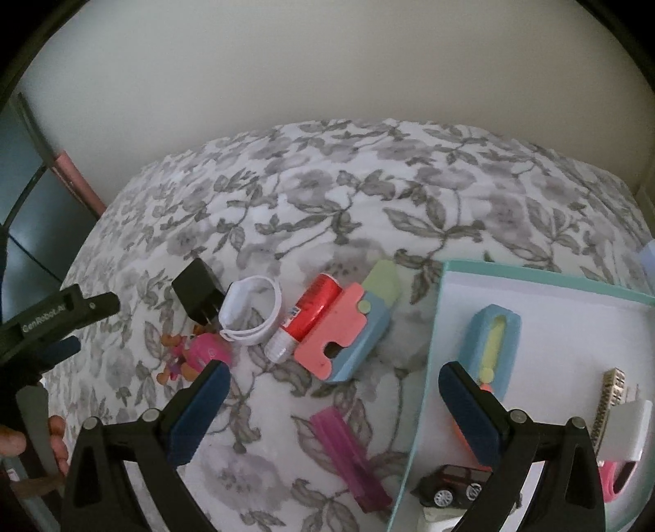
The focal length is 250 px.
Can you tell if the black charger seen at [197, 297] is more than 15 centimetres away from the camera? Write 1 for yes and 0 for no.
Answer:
1
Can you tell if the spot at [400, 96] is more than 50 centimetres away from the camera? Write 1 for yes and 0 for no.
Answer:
0
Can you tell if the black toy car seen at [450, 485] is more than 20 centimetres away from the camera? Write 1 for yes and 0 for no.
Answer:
0
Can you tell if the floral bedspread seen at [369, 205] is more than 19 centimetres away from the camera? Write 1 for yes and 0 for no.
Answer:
1
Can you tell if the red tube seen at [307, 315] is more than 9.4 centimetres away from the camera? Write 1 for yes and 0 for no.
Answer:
1
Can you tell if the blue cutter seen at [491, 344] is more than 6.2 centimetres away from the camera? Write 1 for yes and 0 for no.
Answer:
1
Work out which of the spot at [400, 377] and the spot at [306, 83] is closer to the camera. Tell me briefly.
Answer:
The spot at [400, 377] is nearer the lens.
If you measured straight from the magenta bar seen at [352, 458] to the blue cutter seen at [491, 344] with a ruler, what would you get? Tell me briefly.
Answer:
Just about 11.4 centimetres.
